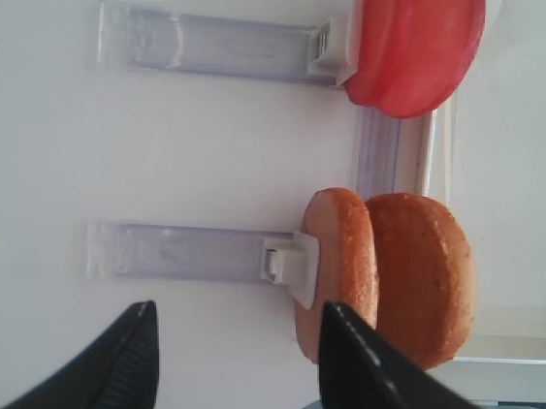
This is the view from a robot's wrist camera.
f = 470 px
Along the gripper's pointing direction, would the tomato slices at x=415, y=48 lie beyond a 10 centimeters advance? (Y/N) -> Y.
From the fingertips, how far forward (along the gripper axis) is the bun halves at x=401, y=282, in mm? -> 108 millimeters.
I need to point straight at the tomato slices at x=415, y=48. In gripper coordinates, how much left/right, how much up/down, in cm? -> Right by 8.8 centimeters / up by 5.9 centimeters.
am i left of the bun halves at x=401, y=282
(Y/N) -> Y.
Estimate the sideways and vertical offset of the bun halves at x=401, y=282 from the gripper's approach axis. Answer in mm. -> Right by 83 millimeters / down by 52 millimeters.
